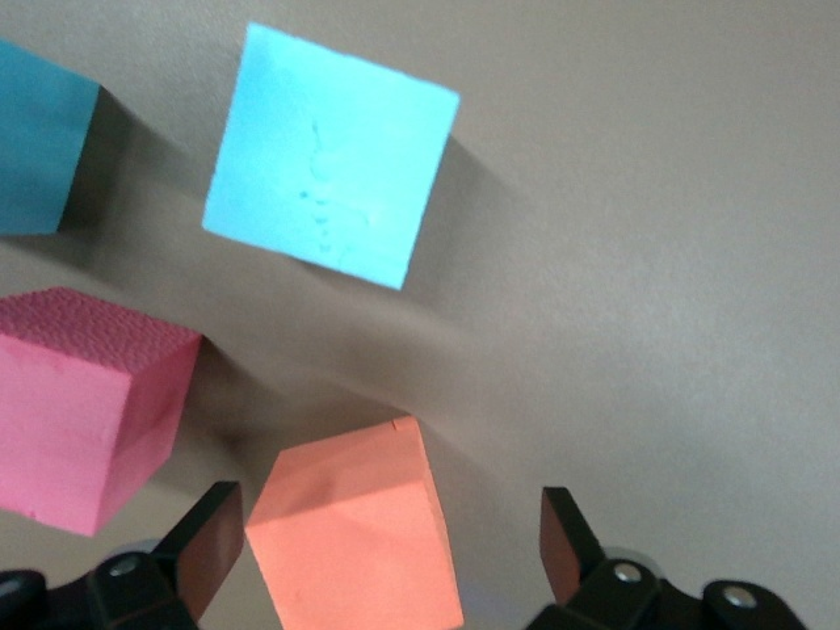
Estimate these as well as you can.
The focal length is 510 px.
Prompt: Is the gripper's right side, from the camera's view, the side facing the red block at column 95, row 373?
Response: No

Prompt: Which of the orange block at column 345, row 530 or the red block at column 95, row 373 survives longer if the picture is cropped downward from its top?
Response: The orange block

Prompt: As seen from the camera, a string stretched from the red block at column 95, row 373 to the gripper would run in which direction, right or left?
Response: Right

